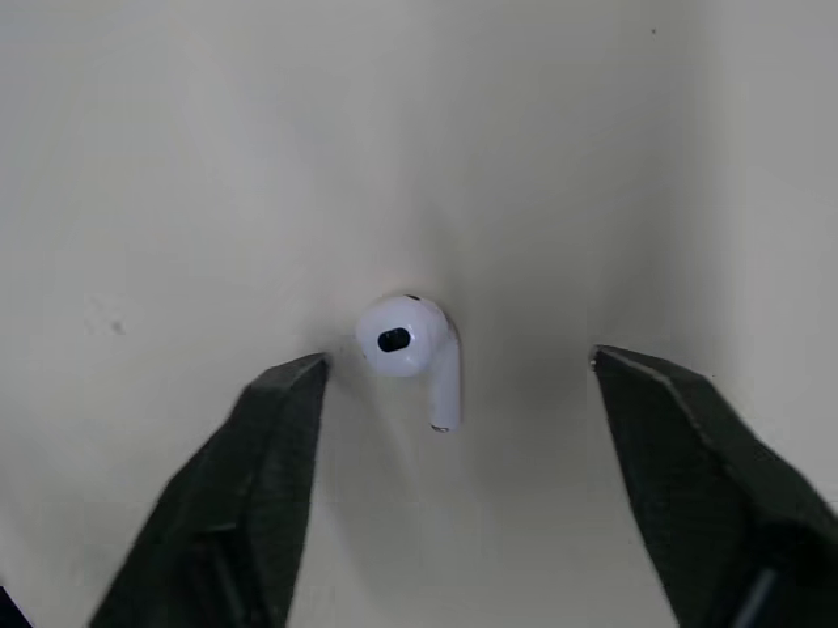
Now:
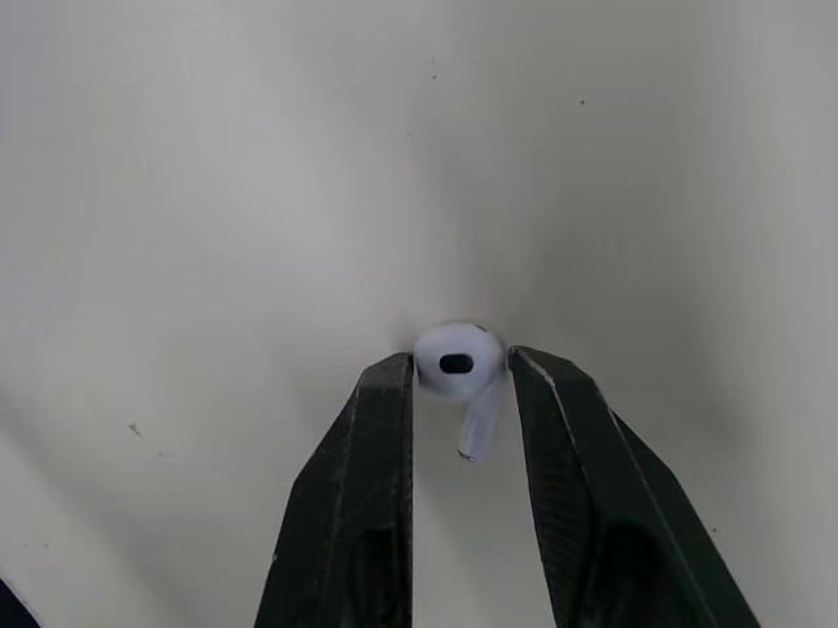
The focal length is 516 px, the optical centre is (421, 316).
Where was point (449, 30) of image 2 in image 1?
out of view
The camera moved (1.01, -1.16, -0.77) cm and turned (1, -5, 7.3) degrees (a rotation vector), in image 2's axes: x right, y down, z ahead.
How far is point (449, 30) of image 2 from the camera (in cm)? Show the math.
Same point in image 1: out of view, so can't triangulate
Depth ≈ 8.6 cm
